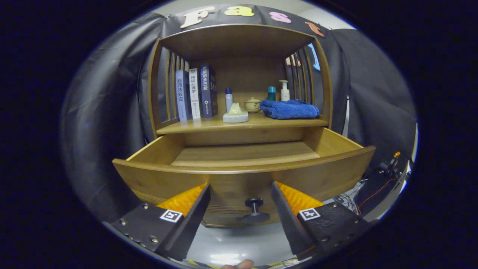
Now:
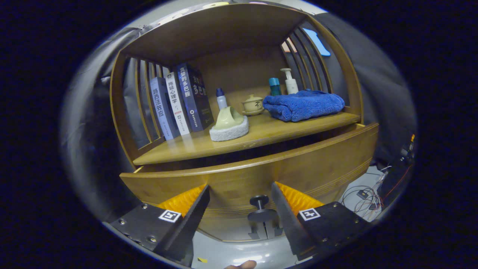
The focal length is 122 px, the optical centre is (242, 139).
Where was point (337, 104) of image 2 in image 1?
[311, 112]
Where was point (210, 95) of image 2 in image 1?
[219, 92]
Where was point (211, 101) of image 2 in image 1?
[219, 96]
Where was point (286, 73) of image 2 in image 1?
[283, 84]
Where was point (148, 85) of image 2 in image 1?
[174, 75]
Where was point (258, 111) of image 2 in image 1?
[255, 110]
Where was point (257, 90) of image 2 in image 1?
[257, 93]
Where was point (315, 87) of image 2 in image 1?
[302, 97]
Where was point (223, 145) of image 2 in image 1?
[231, 125]
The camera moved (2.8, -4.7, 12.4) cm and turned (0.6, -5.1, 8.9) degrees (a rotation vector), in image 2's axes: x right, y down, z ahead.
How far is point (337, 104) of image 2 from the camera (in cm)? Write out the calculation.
In image 1: (311, 112)
Lens distortion: too large to triangulate
Depth by eye ≈ 20.3 cm
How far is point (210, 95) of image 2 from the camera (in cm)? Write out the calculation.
In image 1: (219, 92)
Lens distortion: too large to triangulate
Depth by eye ≈ 48.0 cm
